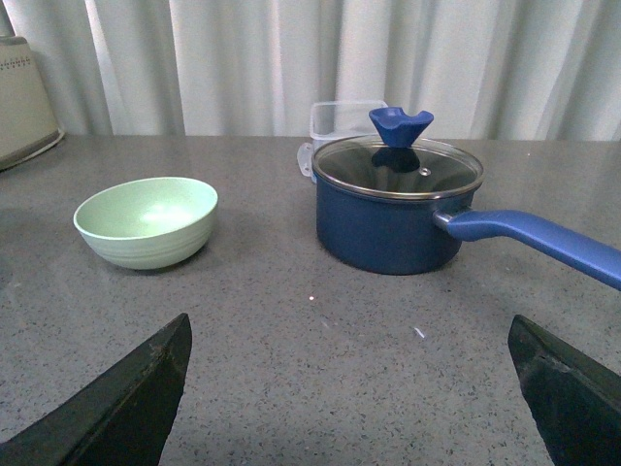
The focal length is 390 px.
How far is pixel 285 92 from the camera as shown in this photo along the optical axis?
0.741 metres

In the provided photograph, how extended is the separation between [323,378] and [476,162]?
0.853ft

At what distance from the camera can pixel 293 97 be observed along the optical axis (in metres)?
0.745

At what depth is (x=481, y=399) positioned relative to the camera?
258 mm

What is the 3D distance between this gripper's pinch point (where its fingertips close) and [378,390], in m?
0.187

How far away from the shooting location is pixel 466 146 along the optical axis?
73.2 cm

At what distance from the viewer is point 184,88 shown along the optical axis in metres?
0.743

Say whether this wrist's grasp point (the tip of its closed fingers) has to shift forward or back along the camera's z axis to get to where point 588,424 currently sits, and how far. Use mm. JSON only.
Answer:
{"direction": "back", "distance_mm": 26}

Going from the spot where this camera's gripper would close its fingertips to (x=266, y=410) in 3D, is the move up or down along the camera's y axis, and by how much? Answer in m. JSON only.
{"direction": "down", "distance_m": 0.090}

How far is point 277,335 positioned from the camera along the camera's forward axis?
0.309 metres

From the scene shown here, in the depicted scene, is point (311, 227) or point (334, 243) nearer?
point (334, 243)

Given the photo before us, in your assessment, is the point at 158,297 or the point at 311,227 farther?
the point at 311,227

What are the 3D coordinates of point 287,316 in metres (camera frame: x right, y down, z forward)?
(-0.020, 0.067, 0.329)

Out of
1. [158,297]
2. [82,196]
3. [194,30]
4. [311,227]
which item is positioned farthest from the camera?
[194,30]

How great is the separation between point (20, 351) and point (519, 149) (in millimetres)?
779

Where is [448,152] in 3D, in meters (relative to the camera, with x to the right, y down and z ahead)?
(0.145, -0.089, 0.406)

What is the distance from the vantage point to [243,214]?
0.491m

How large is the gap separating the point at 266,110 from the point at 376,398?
2.135 ft

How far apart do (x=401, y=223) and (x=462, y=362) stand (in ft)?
0.406

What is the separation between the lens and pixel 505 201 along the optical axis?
20.72 inches

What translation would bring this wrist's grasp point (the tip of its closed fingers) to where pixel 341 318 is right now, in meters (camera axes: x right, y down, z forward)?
(0.018, 0.046, 0.226)

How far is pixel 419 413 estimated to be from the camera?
0.250 meters

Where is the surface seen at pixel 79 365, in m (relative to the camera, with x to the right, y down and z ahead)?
(-0.171, 0.094, 0.282)

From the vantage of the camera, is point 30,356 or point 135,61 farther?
point 135,61

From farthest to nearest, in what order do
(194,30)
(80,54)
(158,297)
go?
(80,54)
(194,30)
(158,297)

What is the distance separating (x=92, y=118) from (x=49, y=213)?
396 millimetres

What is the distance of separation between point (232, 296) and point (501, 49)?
67.3cm
